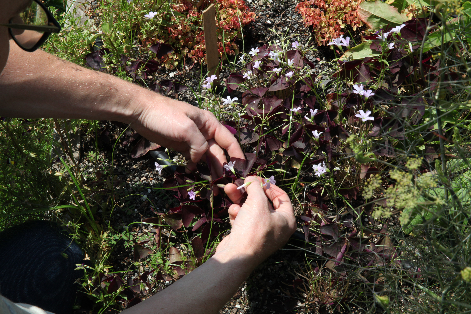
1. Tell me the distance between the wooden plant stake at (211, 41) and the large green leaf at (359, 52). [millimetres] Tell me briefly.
Approximately 250mm.
